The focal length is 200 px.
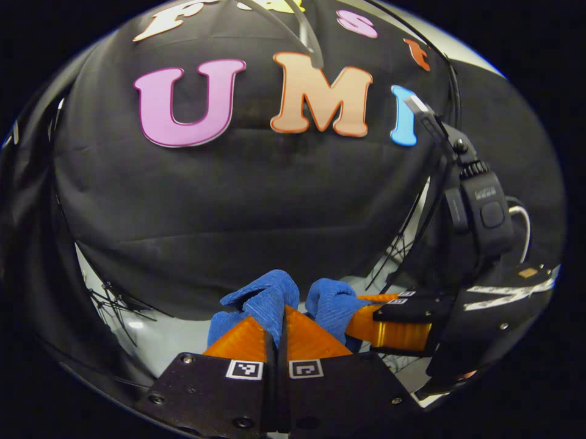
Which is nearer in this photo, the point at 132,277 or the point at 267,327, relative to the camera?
the point at 267,327

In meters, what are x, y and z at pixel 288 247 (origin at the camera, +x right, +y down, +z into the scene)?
(-0.015, 0.110, 0.672)

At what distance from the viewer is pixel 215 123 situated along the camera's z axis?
16.52 inches

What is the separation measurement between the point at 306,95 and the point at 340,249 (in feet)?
2.14

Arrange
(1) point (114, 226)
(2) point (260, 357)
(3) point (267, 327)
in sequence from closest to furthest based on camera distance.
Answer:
1. (2) point (260, 357)
2. (3) point (267, 327)
3. (1) point (114, 226)

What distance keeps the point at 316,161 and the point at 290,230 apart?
263mm

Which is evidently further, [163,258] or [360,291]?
[360,291]

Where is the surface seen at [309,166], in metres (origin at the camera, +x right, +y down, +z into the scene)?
(0.052, -0.179, 0.564)

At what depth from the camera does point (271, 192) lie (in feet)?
1.88

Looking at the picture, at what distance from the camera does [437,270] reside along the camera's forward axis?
0.89 meters

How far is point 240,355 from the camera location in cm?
7.1

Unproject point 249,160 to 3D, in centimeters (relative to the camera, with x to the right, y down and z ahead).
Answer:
(-12.0, -18.8, 51.5)

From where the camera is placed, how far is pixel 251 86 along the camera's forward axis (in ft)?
1.29

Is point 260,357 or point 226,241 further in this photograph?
point 226,241

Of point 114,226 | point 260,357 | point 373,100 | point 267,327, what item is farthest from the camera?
point 373,100

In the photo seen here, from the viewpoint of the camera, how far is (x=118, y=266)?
481 mm

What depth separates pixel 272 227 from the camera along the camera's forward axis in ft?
2.03

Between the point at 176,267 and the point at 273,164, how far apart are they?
0.52m

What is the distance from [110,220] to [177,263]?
0.29 meters

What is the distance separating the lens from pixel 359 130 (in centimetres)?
53.2

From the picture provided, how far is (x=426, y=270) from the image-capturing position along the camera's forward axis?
973 mm

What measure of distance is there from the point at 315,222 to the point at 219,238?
32.2 centimetres

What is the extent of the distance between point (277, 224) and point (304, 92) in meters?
0.47
